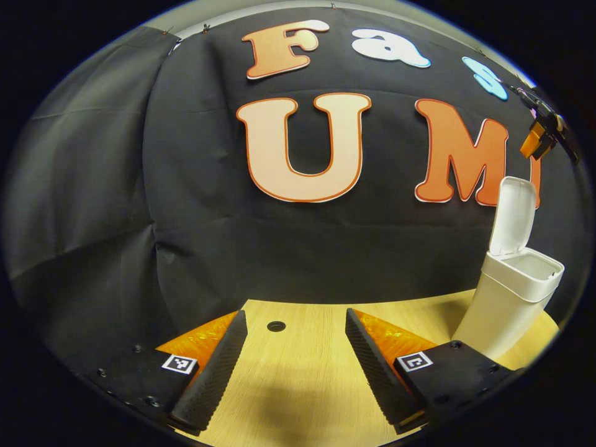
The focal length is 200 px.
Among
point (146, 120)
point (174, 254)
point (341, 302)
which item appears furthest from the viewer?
point (341, 302)

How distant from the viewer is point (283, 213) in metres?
0.501

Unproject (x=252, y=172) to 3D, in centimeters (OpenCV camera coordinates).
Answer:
(-11.2, -14.2, 46.6)

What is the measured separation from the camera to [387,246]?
1.627 feet

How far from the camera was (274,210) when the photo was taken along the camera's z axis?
1.644ft

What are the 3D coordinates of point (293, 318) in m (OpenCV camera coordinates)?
(-0.012, 0.348, 0.577)

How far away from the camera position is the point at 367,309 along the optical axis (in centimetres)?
57.9

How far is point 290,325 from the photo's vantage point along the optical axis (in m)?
0.546

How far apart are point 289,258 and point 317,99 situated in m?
0.479

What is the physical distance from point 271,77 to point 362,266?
0.626 meters

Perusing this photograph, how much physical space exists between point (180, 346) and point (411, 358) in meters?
0.122

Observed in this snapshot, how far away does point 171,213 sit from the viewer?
0.419 metres

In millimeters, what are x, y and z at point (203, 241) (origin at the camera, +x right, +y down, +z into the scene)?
(-257, 54, 495)

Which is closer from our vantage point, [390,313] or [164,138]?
[164,138]

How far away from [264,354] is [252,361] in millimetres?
45

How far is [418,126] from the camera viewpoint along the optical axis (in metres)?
0.359

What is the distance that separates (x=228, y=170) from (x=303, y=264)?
358 mm

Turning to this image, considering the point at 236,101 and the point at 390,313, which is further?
the point at 390,313

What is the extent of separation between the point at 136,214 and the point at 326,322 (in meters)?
0.630

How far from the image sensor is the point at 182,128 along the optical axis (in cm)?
37.6

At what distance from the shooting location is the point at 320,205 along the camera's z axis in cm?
47.7

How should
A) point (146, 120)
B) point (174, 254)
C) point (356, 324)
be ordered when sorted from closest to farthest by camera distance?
point (356, 324) < point (146, 120) < point (174, 254)

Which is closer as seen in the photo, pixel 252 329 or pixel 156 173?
pixel 156 173
